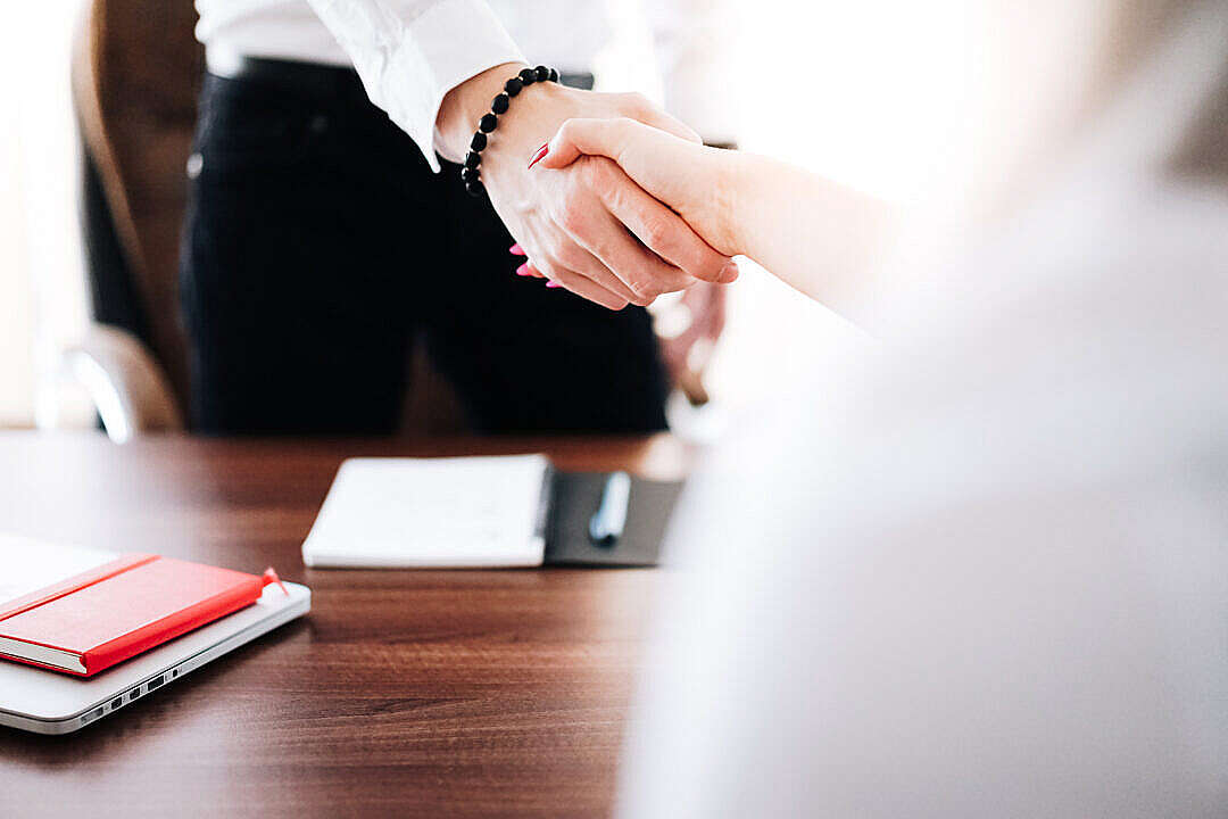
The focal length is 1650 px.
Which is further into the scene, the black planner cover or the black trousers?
The black trousers
